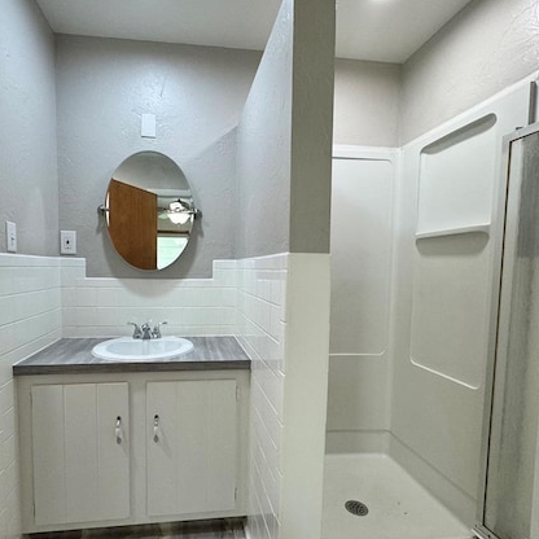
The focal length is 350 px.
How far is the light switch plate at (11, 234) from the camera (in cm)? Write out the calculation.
Edge pixels: (10, 221), (11, 252)
Actual size ≈ 12.6 cm
Size in the image = √((11 − 10)² + (252 − 221)²) = 31 px
Distance = focal length × actual size / size in the image = 350 × 12.6 / 31 = 142.3 cm
